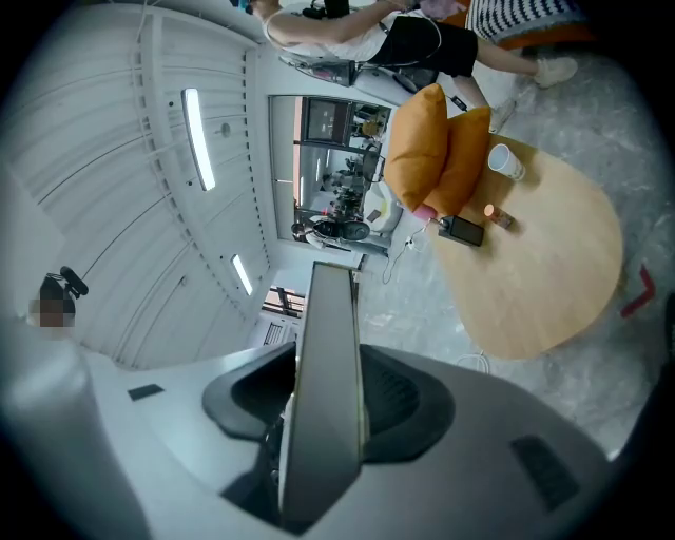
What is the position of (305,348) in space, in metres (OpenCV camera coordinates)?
(-0.015, 0.047, 0.089)

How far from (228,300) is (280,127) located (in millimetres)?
3685

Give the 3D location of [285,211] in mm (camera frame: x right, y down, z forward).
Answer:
(-1165, -1495, 3823)

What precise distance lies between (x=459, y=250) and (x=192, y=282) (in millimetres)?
3208

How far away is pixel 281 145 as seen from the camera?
2.635 m

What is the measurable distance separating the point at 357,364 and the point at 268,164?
3.865 m

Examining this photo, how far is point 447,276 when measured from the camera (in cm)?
51.1

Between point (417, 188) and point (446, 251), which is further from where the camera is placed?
point (446, 251)

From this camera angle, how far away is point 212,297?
260.4 cm

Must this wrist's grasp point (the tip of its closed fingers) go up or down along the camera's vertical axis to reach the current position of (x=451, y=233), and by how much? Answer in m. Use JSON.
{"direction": "up", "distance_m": 0.153}

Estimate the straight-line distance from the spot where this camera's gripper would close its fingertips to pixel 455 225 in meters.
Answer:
0.464

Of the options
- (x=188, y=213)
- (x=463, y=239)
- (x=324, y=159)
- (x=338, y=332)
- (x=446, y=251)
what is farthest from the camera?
(x=324, y=159)

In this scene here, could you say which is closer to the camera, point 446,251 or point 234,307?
point 446,251

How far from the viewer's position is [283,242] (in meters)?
4.369

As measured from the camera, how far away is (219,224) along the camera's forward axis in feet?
8.731

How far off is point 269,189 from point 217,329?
3264 millimetres

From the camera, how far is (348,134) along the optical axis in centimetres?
238.4

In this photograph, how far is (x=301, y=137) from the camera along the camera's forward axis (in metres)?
2.523

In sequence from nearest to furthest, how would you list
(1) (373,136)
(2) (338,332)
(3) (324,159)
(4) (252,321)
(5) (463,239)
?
(2) (338,332) → (5) (463,239) → (1) (373,136) → (3) (324,159) → (4) (252,321)

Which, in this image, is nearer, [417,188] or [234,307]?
[417,188]

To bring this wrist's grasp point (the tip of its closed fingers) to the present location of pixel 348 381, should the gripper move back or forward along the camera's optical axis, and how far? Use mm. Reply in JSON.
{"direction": "back", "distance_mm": 28}

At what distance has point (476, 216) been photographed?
0.383 m

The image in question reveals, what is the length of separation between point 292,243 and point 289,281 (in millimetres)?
1549

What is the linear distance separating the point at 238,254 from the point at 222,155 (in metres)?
2.150

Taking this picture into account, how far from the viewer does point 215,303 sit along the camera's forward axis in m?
2.694

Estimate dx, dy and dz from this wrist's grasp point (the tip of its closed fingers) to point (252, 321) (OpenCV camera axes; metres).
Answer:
(-2.152, 1.351, 3.903)

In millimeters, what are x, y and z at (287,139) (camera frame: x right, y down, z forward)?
(-860, -2575, 2557)
